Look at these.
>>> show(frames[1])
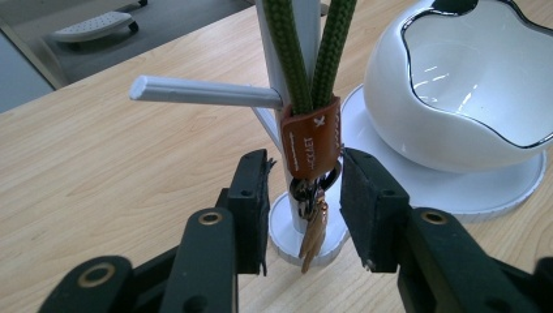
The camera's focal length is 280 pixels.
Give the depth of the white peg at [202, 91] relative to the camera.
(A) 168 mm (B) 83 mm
B
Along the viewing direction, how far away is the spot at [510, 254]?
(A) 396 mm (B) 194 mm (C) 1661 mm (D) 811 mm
B
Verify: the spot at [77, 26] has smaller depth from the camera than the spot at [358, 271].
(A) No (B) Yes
A
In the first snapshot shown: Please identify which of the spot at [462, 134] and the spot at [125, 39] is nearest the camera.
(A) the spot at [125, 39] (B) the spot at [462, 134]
B
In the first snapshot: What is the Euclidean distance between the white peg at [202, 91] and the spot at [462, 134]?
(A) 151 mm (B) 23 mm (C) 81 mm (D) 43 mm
A
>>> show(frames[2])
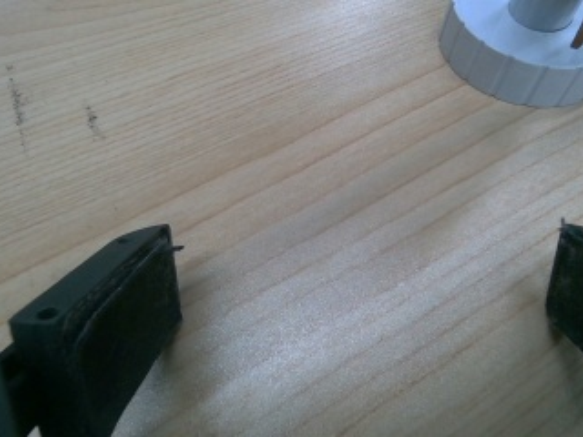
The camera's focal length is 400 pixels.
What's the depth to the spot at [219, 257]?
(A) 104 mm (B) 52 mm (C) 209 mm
A
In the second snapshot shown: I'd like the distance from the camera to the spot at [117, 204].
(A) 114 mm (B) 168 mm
A
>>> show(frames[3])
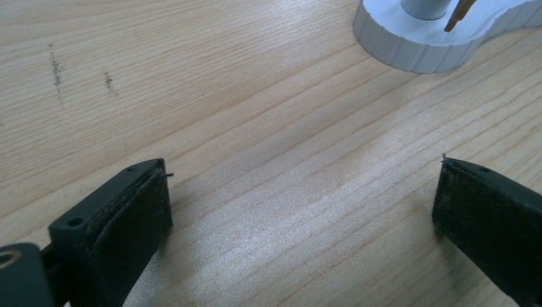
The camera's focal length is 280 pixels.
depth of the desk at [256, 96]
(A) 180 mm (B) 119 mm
B
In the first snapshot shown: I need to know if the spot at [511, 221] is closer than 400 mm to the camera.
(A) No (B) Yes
B
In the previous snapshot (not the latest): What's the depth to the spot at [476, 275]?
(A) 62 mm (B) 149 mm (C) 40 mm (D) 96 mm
D
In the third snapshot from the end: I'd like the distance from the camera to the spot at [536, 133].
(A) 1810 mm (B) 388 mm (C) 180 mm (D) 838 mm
C
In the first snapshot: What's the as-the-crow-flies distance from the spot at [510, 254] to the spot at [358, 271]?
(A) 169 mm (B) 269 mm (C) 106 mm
C
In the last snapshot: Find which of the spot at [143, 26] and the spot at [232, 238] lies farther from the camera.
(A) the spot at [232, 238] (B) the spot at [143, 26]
B
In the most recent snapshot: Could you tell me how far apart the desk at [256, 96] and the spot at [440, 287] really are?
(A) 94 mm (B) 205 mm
A
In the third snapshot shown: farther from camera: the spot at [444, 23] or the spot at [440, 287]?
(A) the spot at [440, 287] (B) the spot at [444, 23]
B
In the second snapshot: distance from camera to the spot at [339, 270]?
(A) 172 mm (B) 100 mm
B
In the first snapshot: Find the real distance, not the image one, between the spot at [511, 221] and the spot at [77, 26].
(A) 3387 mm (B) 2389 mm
B
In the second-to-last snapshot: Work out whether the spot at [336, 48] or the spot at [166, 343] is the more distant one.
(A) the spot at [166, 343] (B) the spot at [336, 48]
B
